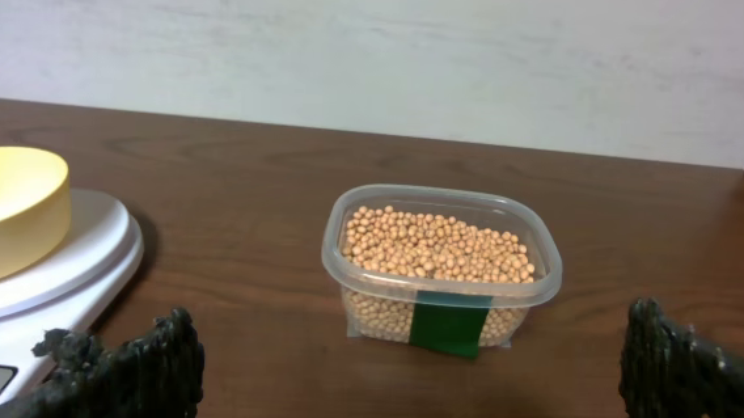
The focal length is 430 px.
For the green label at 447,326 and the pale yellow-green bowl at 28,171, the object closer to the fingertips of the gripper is the green label.
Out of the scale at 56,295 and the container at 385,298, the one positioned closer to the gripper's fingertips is the container.
